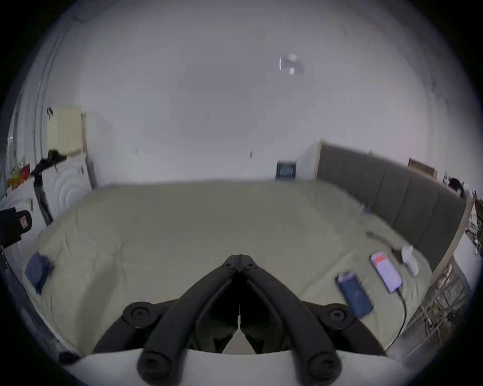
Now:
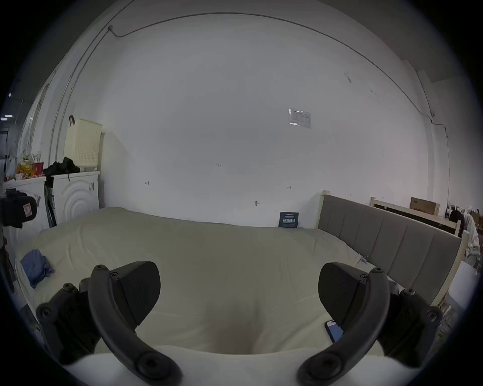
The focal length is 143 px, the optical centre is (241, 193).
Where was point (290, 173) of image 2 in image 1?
[285, 121]
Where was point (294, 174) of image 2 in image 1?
[289, 122]
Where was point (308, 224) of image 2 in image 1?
[307, 173]
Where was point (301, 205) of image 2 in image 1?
[299, 154]
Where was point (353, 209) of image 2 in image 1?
[354, 157]
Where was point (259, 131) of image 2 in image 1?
[248, 79]
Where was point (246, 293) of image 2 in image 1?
[248, 245]
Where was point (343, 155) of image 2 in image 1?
[339, 105]
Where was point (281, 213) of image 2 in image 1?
[278, 163]
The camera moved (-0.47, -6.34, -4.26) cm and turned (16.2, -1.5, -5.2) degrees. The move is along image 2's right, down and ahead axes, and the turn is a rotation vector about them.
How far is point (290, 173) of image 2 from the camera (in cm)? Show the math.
Match in image 1: (285, 121)
Lens distortion: too large to triangulate
Depth by eye ≈ 115.6 cm
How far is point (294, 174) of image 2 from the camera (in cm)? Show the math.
Match in image 1: (289, 122)
Lens distortion: too large to triangulate
Depth by eye ≈ 115.9 cm
